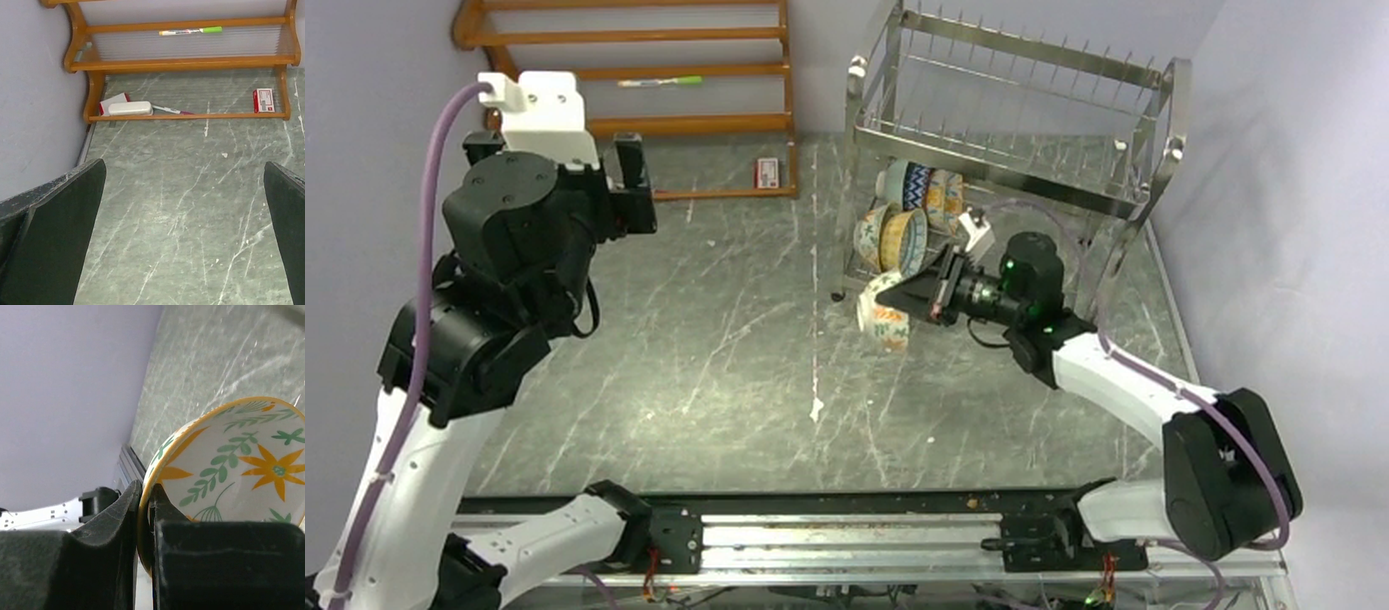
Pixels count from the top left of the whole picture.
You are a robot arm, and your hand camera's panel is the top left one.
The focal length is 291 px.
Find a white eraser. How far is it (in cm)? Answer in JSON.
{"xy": [127, 108], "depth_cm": 70.3}
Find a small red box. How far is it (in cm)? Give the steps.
Pixel: (264, 101)
Endpoints: (253, 101), (273, 99)
Span in pixels = √((273 − 253)² + (101 − 99)²) = 20 px
Actual span ≈ 4.7 cm
Distance from the camera = focal length × actual span / span in pixels = 291 × 4.7 / 20 = 68.4 cm
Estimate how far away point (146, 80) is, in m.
0.796
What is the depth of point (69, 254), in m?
0.104
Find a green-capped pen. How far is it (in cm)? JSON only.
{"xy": [190, 31], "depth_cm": 65.8}
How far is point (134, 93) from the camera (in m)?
0.775
